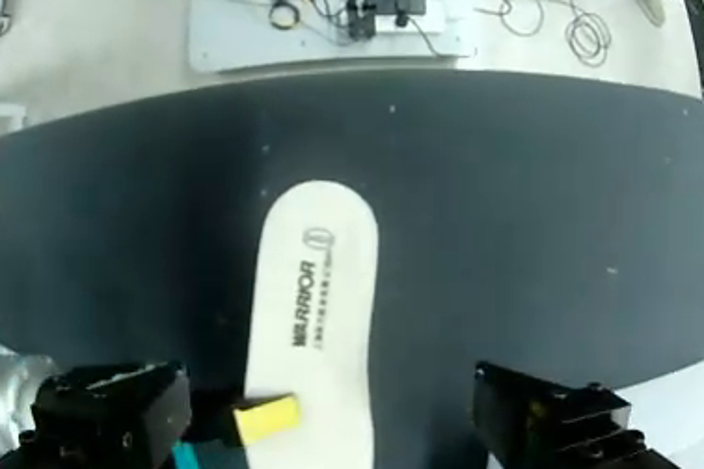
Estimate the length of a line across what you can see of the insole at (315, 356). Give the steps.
Physical size ≈ 7.0 cm
Endpoints: (248, 355), (368, 357)
Apparent size = √((368 − 248)² + (357 − 355)²) = 120 px
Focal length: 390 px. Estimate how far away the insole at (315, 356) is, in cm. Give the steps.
Distance from the camera = focal length × physical size / apparent size = 390 × 7.0 / 120 = 22.8 cm
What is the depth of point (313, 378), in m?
0.223
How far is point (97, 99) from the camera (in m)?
1.098
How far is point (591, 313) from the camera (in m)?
0.367
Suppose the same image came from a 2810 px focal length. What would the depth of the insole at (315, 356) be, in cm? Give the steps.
Distance from the camera = focal length × physical size / apparent size = 2810 × 7.0 / 120 = 163.9 cm
